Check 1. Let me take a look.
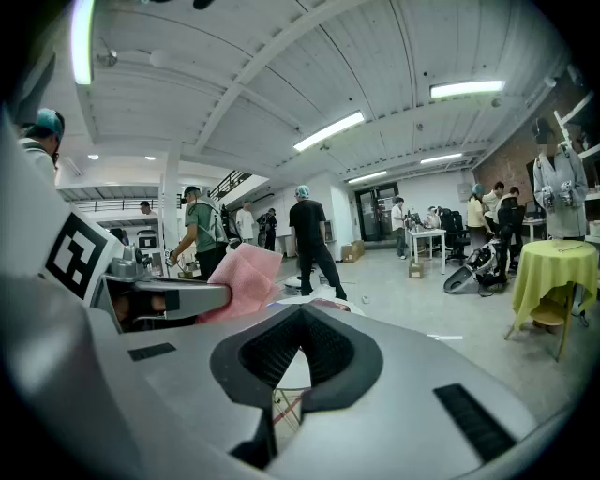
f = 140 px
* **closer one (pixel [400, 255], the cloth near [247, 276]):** the cloth near [247, 276]
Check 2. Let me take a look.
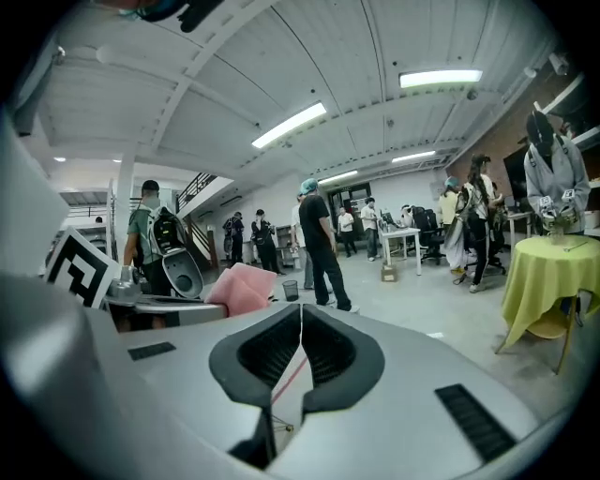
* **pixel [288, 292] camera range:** 2.1 m
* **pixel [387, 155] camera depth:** 3.3 m
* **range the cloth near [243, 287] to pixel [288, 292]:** 2.1 m
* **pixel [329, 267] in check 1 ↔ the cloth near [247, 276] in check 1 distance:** 1.6 m
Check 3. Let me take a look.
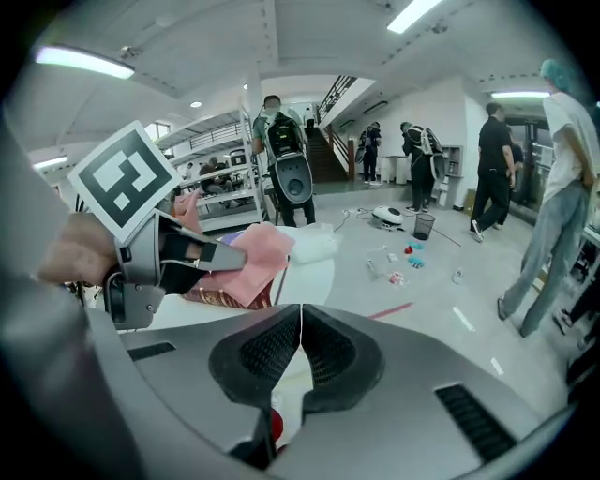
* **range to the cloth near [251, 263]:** 0.2 m
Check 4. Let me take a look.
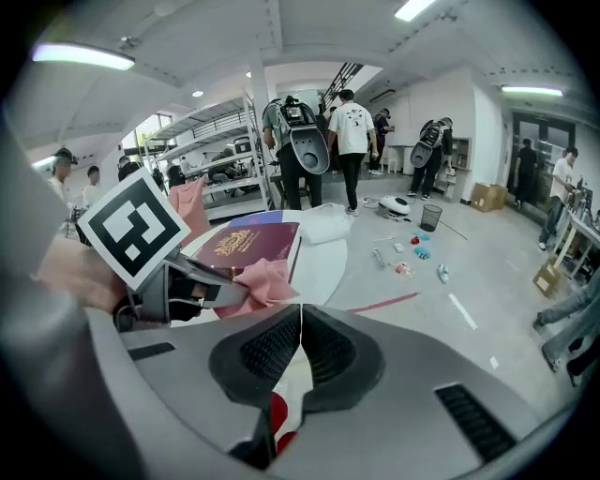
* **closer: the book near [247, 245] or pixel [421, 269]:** the book near [247, 245]
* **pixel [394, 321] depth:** 0.7 m
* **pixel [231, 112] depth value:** 1.9 m
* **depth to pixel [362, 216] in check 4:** 1.9 m
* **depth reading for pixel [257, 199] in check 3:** 2.1 m
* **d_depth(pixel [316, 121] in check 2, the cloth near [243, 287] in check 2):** 1.9 m
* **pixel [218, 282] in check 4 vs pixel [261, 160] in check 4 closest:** pixel [218, 282] in check 4
